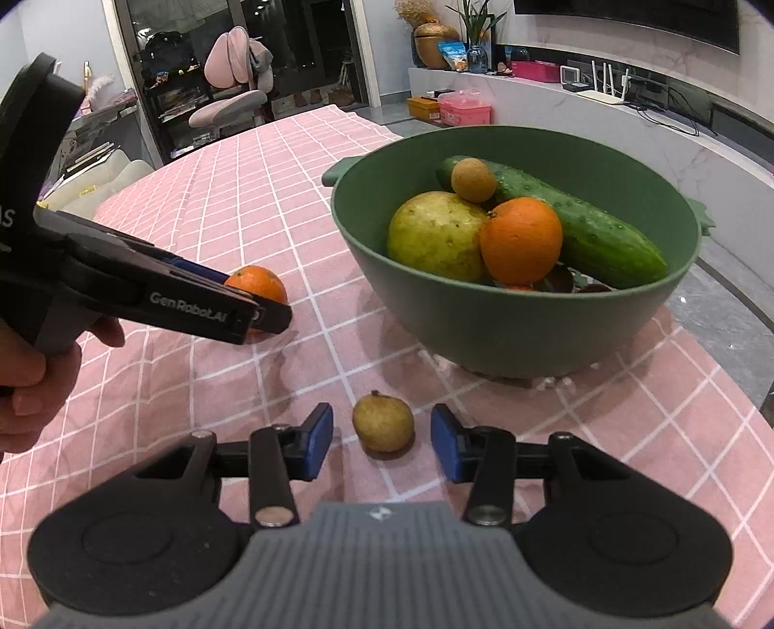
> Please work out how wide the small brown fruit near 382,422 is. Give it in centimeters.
2.7 centimeters
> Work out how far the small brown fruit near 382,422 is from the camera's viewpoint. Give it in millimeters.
150 millimeters
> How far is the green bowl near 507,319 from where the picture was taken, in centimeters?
11.6 centimeters
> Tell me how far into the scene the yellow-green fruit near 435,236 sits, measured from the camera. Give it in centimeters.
18.5 centimeters
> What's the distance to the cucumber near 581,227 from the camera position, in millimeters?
163 millimeters
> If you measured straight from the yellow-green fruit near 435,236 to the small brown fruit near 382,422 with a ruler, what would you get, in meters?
0.098 meters
